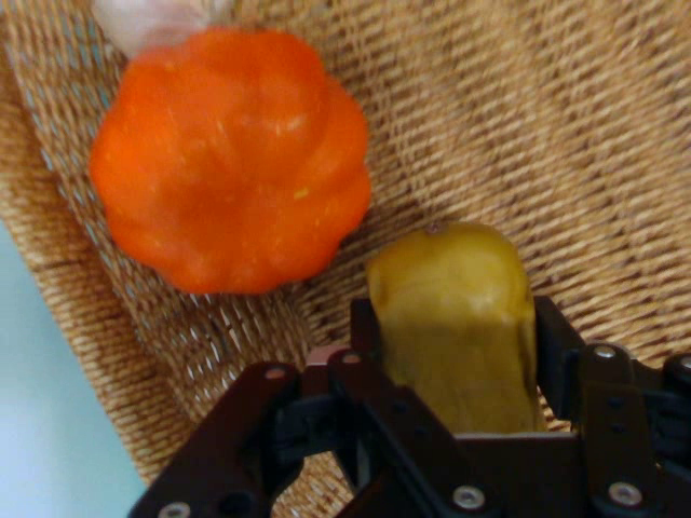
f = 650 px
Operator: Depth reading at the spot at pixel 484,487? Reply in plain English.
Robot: 0.095 m.
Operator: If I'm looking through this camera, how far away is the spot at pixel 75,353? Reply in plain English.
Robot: About 0.192 m.
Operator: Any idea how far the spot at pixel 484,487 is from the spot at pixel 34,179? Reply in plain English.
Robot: It comes to 0.161 m.
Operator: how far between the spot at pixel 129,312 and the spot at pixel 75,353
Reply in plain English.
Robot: That's roughly 0.024 m.
